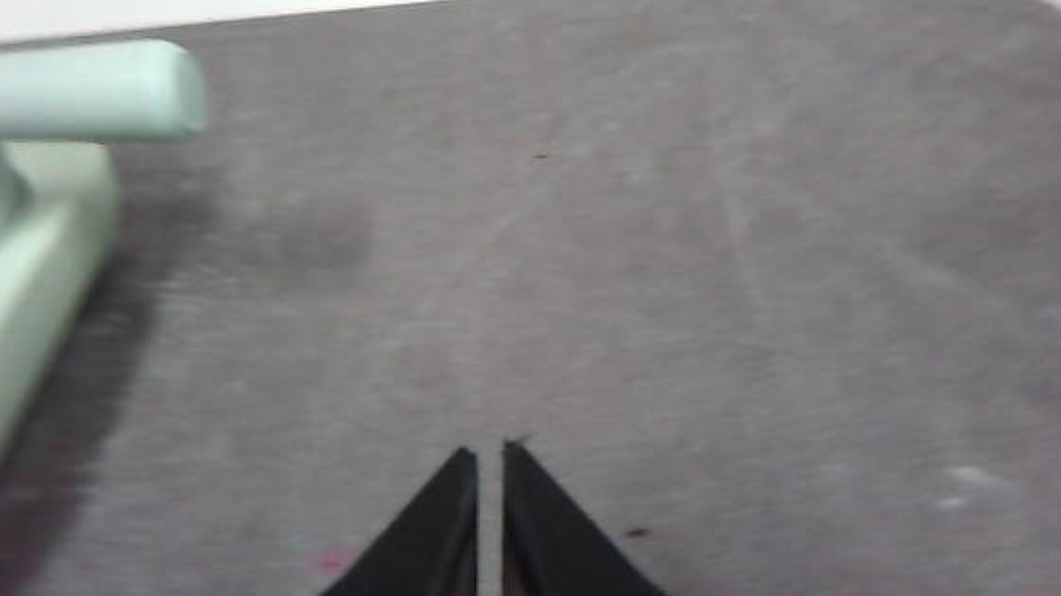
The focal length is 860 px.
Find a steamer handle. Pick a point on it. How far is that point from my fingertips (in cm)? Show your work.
Where the fingertips would meet: at (492, 476), depth ≈ 12.3 cm
Steamer handle: at (63, 92), depth ≈ 25.9 cm
Ahead = object depth − fingertip depth = 25.9 − 12.3 = 13.6 cm
Right of the fingertips ≈ -12.8 cm
Down from the fingertips ≈ -8.3 cm
Straight-line distance = √(ahead² + right² + down²) = √(13.6² + (-12.8)² + (-8.3)²) = 20.4 cm
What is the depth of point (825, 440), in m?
0.271
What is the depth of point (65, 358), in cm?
33.5
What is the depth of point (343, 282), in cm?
36.3
